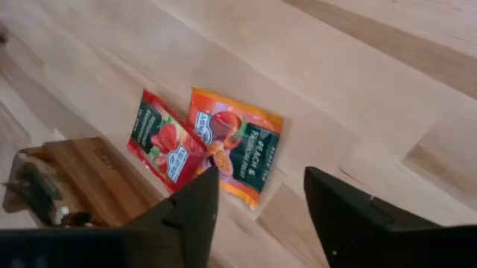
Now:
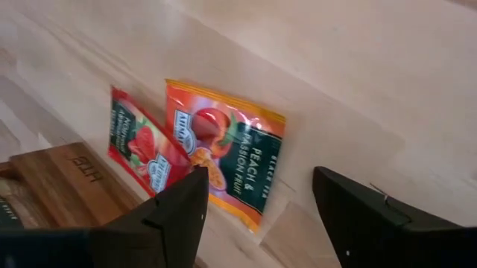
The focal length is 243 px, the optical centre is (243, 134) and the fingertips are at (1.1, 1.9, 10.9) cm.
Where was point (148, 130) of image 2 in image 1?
[172, 126]
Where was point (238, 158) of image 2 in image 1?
[246, 149]
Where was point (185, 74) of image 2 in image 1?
[208, 84]
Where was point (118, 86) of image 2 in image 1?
[150, 90]
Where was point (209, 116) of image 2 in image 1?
[224, 117]
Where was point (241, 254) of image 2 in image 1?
[239, 229]
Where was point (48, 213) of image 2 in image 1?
[77, 189]
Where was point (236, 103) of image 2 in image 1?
[247, 108]
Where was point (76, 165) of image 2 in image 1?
[97, 155]
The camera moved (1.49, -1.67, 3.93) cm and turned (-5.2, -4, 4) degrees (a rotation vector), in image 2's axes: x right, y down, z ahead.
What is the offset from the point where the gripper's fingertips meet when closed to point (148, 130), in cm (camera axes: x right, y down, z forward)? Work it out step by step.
Match in image 1: (172, 126)
Lens distortion: small
Corrected for the turn = (172, 126) rotated by (5.2, 4, -4) degrees = (189, 108)
Disparity in x = 189 - 148 = 41 px
Pixels from centre = 189 - 243 = -54 px
Depth = (focal length * move right - pixels from centre * move ahead) / disparity = (243 * 1.49 - (-54) * 3.93) / 41 = (362.07 - (-212.22)) / 41 = 574.29 / 41 = 14.0 cm
Right of the camera = (x - centre x) * depth / focal length = (148 - 243) * 14.0 / 243 = -5.5 cm
Down from the camera = (y - centre y) * depth / focal length = (130 - 134) * 14.0 / 243 = -0.2 cm
Offset = (right, down, depth) - fingertips = (-5.5, -0.2, 14.0) - (1.1, 1.9, 10.9) = (-6.6, -2.1, 3.1) cm
Between the fingers? no
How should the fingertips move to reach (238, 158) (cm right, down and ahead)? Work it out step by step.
Match in image 1: (246, 149)
Lens distortion: small
Corrected for the turn = (246, 149) rotated by (5.2, 4, -4) degrees = (263, 126)
Disparity in y = 126 - 158 = -32 px
Pixels from centre = 126 - 134 = -8 px
Depth = (focal length * move down - pixels from centre * move ahead) / disparity = (243 * (-1.67) - (-8) * 3.93) / (-32) = (-405.81 - (-31.44)) / (-32) = -374.37 / (-32) = 11.7 cm
Right of the camera = (x - centre x) * depth / focal length = (238 - 243) * 11.7 / 243 = -0.2 cm
Down from the camera = (y - centre y) * depth / focal length = (158 - 134) * 11.7 / 243 = 1.2 cm
Offset = (right, down, depth) - fingertips = (-0.2, 1.2, 11.7) - (1.1, 1.9, 10.9) = (-1.3, -0.7, 0.8) cm
Between the fingers? maybe
